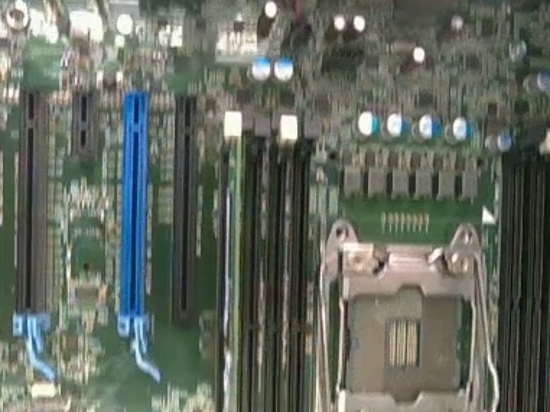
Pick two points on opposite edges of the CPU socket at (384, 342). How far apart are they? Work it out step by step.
True size ≈ 7.7 cm
Opposite edges: (316, 341), (488, 344)
Size in pixels = sqrt((488 - 316)^2 + (344 - 341)^2) = 172 px
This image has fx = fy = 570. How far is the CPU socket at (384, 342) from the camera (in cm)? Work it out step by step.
Distance = focal length * true size / size in pixels = 570 * 7.7 / 172 = 25.5 cm
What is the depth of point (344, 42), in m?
0.239
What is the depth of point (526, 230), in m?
0.248
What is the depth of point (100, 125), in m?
0.233
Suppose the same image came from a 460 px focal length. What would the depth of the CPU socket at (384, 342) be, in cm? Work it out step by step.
Distance = focal length * true size / size in pixels = 460 * 7.7 / 172 = 20.6 cm
